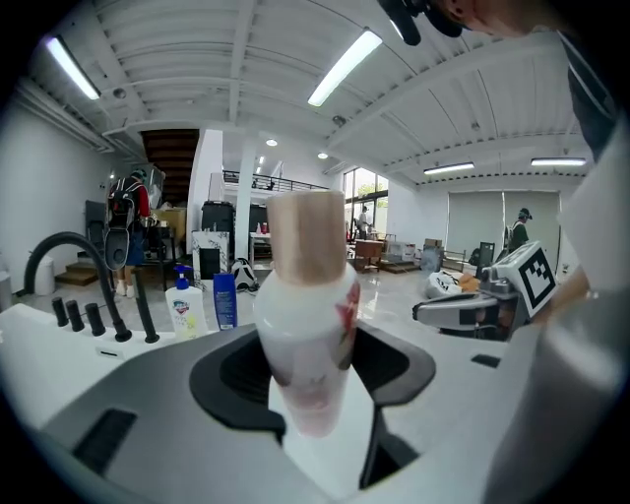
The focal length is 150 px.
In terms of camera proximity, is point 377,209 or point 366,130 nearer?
point 366,130

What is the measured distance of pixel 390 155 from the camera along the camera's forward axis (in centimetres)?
308.7

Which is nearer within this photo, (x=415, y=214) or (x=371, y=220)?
(x=415, y=214)

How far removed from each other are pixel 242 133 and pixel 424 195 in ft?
19.13

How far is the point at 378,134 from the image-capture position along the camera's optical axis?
239.0 cm

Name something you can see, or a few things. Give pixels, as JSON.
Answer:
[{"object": "bottle", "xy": [307, 325]}]

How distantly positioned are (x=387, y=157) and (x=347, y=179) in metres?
5.40

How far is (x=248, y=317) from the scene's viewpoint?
1358 mm

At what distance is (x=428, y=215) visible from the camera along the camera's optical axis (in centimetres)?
445.0

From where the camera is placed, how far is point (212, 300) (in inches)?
60.66

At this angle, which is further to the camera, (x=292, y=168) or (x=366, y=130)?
(x=292, y=168)

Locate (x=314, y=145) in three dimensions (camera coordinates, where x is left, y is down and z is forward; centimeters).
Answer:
(-0.5, -214.1, 268.3)

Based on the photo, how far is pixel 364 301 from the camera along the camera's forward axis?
1.92m

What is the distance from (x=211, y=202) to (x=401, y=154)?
422.6cm

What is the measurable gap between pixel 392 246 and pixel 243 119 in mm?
5801

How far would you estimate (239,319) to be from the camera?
130.0 centimetres

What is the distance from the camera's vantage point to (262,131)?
217.3 cm

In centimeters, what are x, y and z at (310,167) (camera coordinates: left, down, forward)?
(23.6, -523.2, 881.4)
